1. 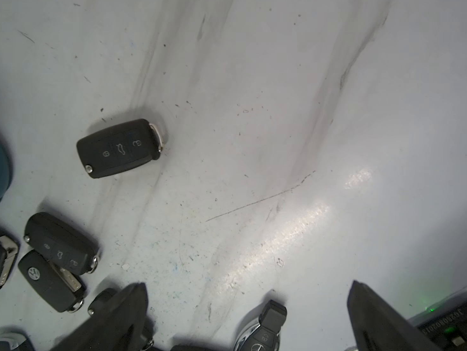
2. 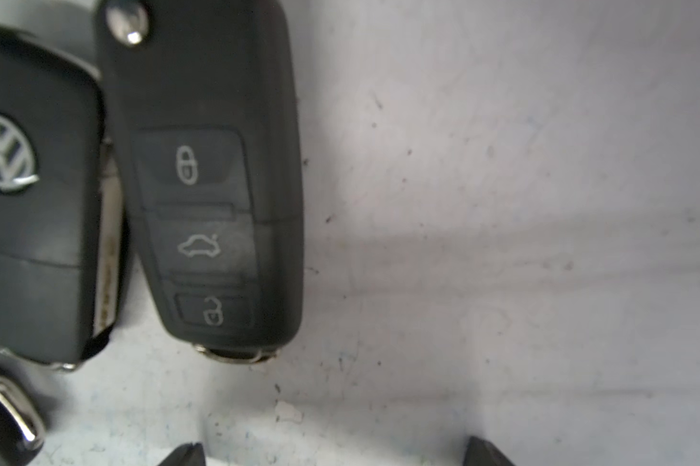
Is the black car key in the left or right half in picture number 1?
left
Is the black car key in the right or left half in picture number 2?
left
